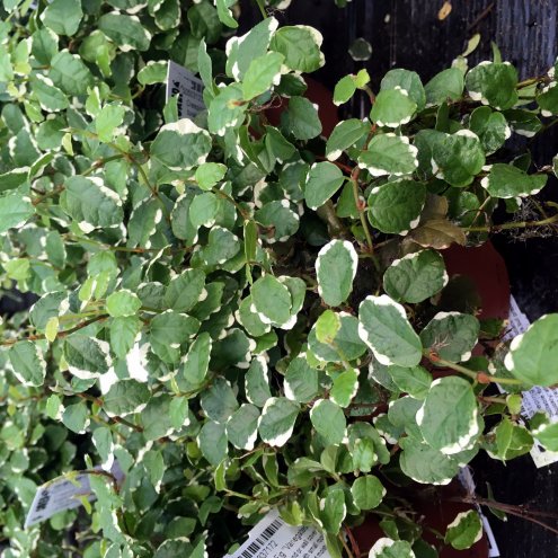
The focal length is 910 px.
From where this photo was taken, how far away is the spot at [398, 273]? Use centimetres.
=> ~33.7 centimetres
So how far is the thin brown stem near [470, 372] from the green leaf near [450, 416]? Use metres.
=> ~0.016 metres
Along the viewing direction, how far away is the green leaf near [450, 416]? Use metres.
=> ~0.296 metres
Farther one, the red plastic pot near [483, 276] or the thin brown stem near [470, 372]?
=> the red plastic pot
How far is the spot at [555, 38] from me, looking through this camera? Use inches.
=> ~16.2 inches
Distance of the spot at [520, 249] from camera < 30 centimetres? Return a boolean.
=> false
